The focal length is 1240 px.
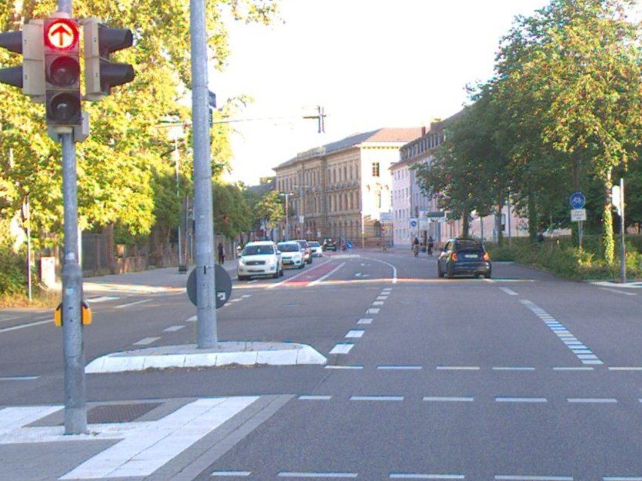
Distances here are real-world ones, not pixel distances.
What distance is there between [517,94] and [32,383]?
29671 mm

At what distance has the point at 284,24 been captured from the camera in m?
42.5

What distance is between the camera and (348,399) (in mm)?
11993

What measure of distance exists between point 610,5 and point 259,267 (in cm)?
2147

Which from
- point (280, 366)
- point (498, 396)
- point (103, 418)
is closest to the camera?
point (103, 418)

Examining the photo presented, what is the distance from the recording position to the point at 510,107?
45.2 m

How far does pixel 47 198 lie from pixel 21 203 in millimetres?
1039

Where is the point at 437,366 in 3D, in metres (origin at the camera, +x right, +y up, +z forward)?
(1.41, -1.46, 15.12)

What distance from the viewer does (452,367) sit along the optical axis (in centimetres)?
1496

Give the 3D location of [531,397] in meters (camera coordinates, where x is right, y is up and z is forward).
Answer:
(2.04, -1.46, 11.97)

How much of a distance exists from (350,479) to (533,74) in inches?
1378

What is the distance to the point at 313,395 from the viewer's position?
12.3 metres

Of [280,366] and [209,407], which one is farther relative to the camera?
[280,366]

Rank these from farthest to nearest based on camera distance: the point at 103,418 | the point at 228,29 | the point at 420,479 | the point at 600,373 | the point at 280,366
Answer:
1. the point at 228,29
2. the point at 280,366
3. the point at 600,373
4. the point at 103,418
5. the point at 420,479

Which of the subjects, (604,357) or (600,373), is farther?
(604,357)

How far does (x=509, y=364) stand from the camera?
15297mm

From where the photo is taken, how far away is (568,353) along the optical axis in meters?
16.6

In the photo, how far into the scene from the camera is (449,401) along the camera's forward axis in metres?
11.7

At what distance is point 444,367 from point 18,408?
503cm

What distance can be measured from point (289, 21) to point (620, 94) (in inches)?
454

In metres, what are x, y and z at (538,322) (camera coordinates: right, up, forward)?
(3.98, -1.44, 22.58)

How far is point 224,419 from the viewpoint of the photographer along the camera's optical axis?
1072 cm

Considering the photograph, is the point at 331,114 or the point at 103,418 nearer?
the point at 103,418
